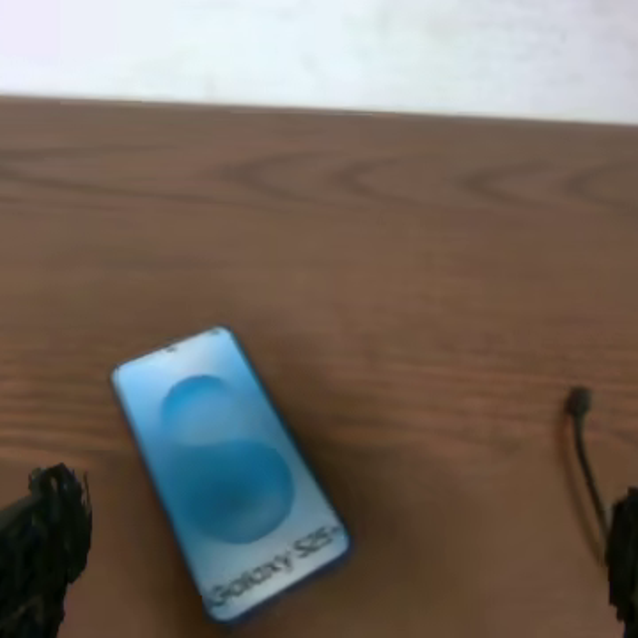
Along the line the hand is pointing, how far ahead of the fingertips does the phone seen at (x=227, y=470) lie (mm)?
167

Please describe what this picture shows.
The picture shows a blue Galaxy S25+ phone or display model and a dark cable on a brown wood-grain surface, with dark gripper fingers visible at the left and right edges.

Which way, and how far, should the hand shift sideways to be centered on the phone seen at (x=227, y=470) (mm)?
left: 63

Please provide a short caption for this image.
Blue phone and dark cable on a wooden surface

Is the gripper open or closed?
The gripper is open.

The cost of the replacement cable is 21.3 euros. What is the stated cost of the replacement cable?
The stated cost of the replacement cable is 21.3 euros.

